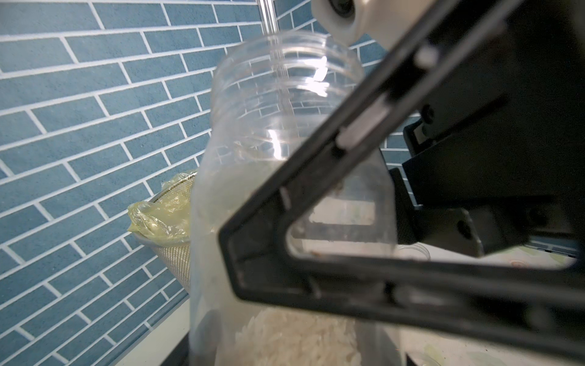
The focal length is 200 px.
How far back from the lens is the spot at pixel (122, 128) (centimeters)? 41.9 cm
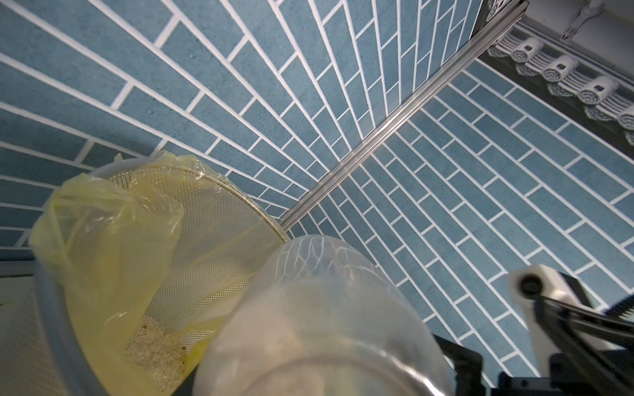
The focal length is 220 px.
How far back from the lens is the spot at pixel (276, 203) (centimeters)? 62.1 cm
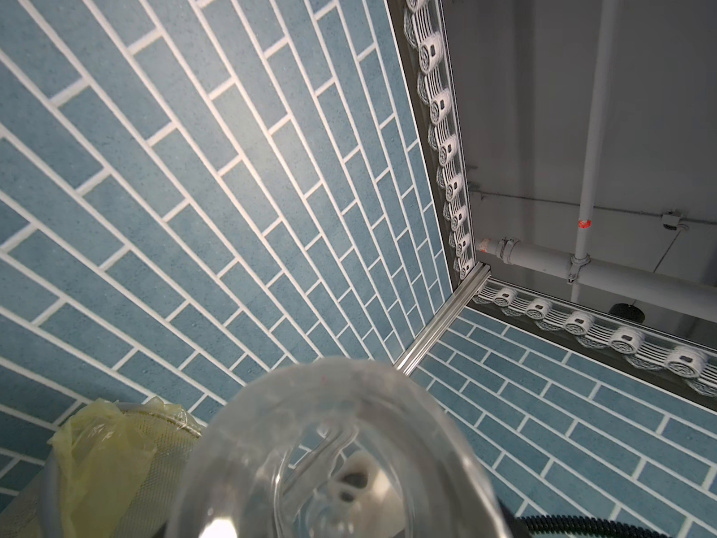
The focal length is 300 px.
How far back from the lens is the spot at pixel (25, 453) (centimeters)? 31.2 cm
